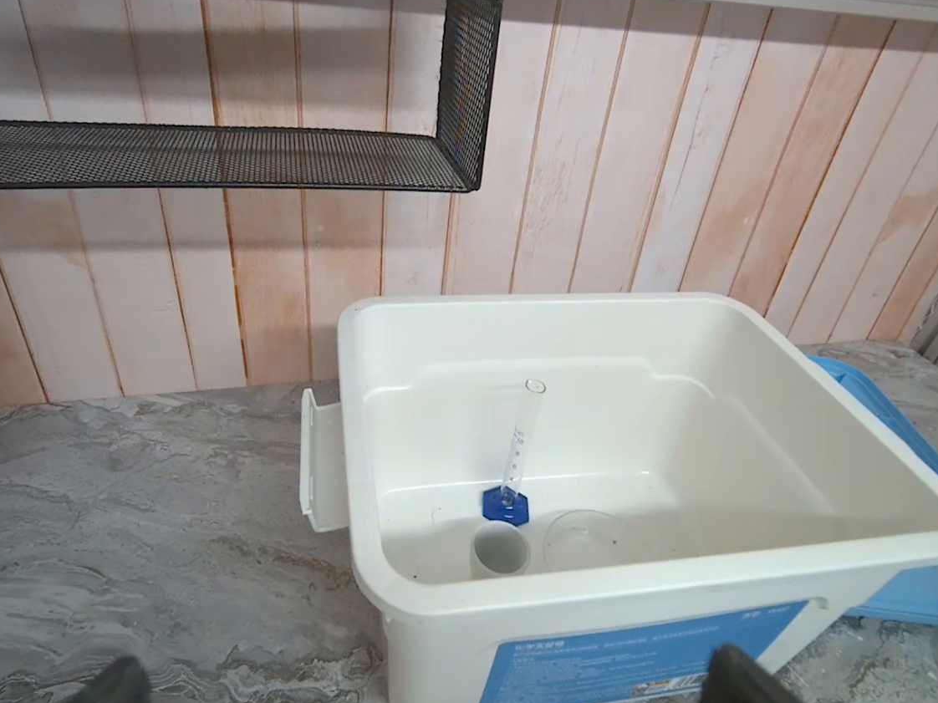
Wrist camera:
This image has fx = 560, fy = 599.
Sideways direction for the white bin located at (553, 308) to reach alignment with the gripper, in image terms: left.
The gripper backs away from the tiny white cup located at (500, 545) by moving to the left.
The vertical direction in the picture that takes the tiny white cup located at (500, 545) to the white bin located at (553, 308) is up.
